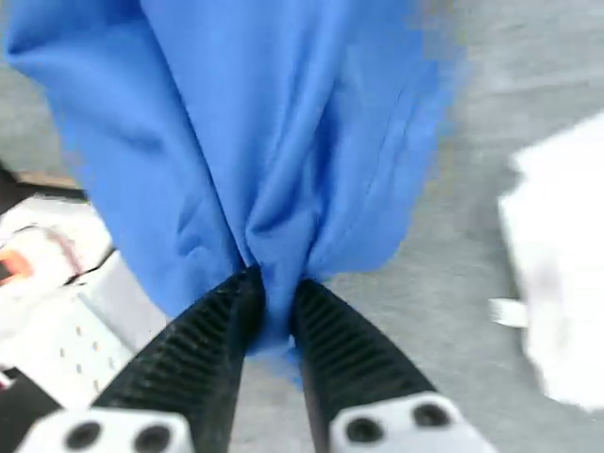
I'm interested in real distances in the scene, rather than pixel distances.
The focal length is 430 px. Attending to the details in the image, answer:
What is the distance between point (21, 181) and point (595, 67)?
0.265 metres

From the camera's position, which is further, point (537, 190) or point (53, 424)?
point (537, 190)

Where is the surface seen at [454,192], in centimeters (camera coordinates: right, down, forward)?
(7.2, -1.3, 19.7)

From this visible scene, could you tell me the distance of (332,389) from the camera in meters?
0.086

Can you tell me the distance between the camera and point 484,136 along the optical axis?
182 mm

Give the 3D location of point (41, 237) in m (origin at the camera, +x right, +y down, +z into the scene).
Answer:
(-0.134, 0.008, 0.225)

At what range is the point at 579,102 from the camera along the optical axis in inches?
6.72

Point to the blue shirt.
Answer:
(256, 124)

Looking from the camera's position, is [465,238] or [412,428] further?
[465,238]

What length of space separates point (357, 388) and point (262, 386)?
0.205 meters

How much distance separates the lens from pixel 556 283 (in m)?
0.201

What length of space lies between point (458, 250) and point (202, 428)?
16.7 cm

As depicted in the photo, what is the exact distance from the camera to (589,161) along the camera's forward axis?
17.6cm

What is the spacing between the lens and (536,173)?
0.597 feet

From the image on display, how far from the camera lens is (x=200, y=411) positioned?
0.266ft

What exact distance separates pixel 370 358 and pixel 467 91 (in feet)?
0.415

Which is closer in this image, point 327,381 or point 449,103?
point 327,381

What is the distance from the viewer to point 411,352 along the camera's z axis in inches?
10.01
